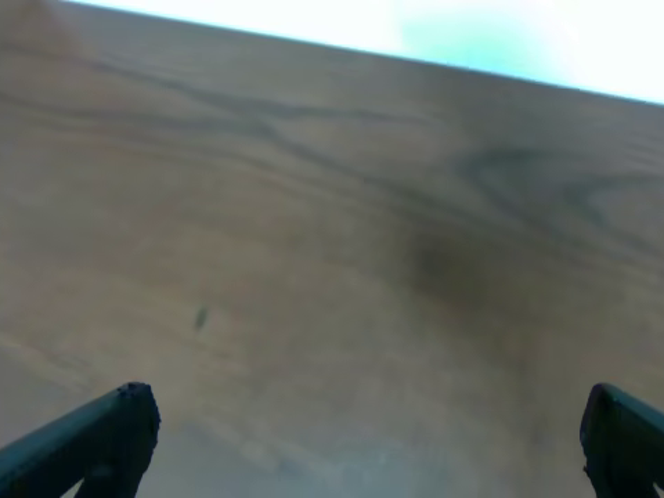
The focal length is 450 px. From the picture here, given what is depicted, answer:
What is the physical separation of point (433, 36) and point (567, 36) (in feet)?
0.350

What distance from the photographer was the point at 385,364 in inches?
12.31

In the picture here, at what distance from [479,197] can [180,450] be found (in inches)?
11.28

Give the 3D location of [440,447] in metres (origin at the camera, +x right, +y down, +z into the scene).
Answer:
(0.071, 0.129, 0.287)

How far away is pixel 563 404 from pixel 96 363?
1.106 feet

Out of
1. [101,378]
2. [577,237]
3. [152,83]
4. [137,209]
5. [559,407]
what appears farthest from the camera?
[152,83]

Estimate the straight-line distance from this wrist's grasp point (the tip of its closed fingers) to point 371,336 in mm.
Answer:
230

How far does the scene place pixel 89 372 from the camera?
0.349 metres

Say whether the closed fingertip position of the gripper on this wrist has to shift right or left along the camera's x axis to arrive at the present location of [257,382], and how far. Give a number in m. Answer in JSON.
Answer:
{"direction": "left", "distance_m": 0.058}

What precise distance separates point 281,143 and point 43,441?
0.351m

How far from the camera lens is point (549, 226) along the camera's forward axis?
1.079 feet

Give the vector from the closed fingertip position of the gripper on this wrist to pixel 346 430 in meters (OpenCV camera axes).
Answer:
(0.005, 0.088, 0.206)

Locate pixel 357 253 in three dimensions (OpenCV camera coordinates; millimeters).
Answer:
(20, 4, 348)

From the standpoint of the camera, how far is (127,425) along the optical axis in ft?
0.291

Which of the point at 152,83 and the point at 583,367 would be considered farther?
the point at 152,83

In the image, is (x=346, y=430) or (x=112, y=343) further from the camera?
(x=112, y=343)

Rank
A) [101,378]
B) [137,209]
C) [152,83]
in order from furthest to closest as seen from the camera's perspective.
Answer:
[152,83]
[137,209]
[101,378]

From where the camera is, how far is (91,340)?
1.176ft

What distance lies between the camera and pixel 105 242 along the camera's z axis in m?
0.391

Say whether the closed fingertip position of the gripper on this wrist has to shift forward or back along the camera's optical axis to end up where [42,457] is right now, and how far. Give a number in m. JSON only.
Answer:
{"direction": "back", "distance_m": 0.027}

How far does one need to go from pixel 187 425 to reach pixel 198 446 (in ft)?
0.055

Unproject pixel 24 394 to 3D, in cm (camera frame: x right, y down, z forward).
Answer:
(-23.2, 11.0, 35.1)

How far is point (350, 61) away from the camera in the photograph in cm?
42.1

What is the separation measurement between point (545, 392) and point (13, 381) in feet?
1.284

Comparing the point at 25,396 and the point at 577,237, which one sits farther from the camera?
the point at 25,396

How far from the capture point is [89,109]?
454 millimetres

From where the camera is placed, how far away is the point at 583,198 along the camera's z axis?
0.333 m
